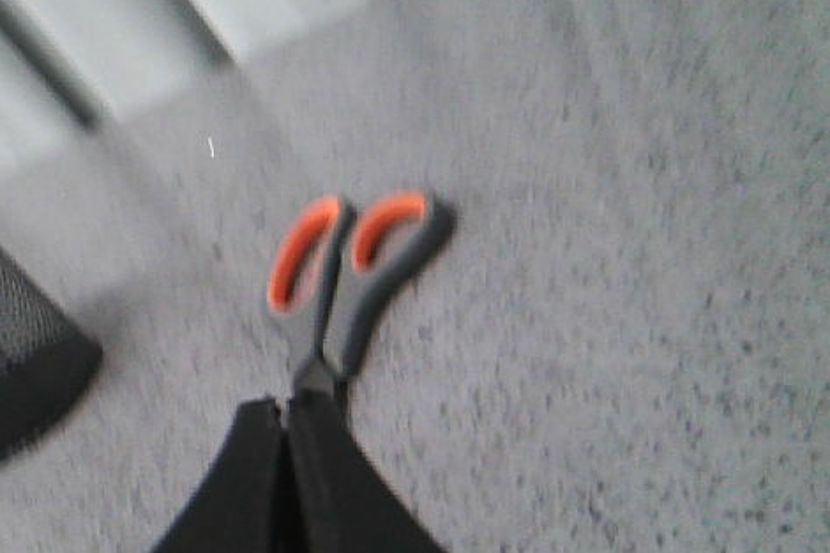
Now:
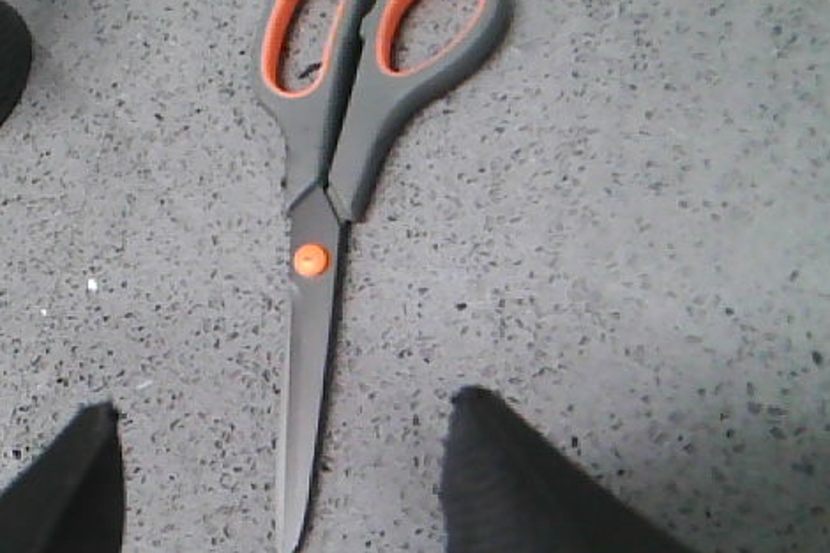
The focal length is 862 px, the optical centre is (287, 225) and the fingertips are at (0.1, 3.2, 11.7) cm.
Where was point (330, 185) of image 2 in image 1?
[325, 356]
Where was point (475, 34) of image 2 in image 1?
[421, 229]
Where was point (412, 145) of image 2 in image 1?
[391, 316]
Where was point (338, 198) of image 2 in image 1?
[331, 362]
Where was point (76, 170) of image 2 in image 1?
[130, 420]
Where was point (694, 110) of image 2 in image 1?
[603, 225]
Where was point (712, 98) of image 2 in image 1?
[615, 214]
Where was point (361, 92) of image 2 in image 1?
[342, 291]
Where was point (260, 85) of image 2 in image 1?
[269, 315]
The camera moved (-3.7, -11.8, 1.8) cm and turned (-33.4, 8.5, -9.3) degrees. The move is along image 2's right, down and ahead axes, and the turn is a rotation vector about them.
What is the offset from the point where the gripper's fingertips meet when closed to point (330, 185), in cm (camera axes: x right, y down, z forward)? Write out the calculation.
Same point in image 1: (325, 356)
Lens distortion: small
Corrected for the turn = (325, 356) rotated by (33.4, -8.5, 9.3) degrees = (212, -178)
Parallax in y = -178 - 185 = -363 px
Pixels from centre = -178 - 225 = -403 px
Depth = (focal length · move down - pixels from centre · move ahead) / parallax = (862 · (-11.8) - (-403) · 1.8) / (-363) = (-10171.6 - (-725.4)) / (-363) = -9446.2 / (-363) = 26.0 cm
Right of the camera = (x - centre x) · depth / focal length = (330 - 287) · 26.0 / 862 = 1.3 cm
Down from the camera = (y - centre y) · depth / focal length = (185 - 225) · 26.0 / 862 = -1.2 cm
Offset = (right, down, depth) - fingertips = (1.3, -1.2, 26.0) - (0.1, 3.2, 11.7) = (1.2, -4.4, 14.3) cm
Would closing now pinch that exact spot? no
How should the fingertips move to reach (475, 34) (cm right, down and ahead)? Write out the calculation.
Same point in image 1: (421, 229)
Lens distortion: small
Corrected for the turn = (421, 229) rotated by (33.4, -8.5, 9.3) degrees = (345, -315)
Parallax in y = -315 - 34 = -349 px
Pixels from centre = -315 - 225 = -540 px
Depth = (focal length · move down - pixels from centre · move ahead) / parallax = (862 · (-11.8) - (-540) · 1.8) / (-349) = (-10171.6 - (-972)) / (-349) = -9199.6 / (-349) = 26.4 cm
Right of the camera = (x - centre x) · depth / focal length = (475 - 287) · 26.4 / 862 = 5.8 cm
Down from the camera = (y - centre y) · depth / focal length = (34 - 225) · 26.4 / 862 = -5.8 cm
Offset = (right, down, depth) - fingertips = (5.8, -5.8, 26.4) - (0.1, 3.2, 11.7) = (5.7, -9.0, 14.7) cm
Would closing now pinch that exact spot? no
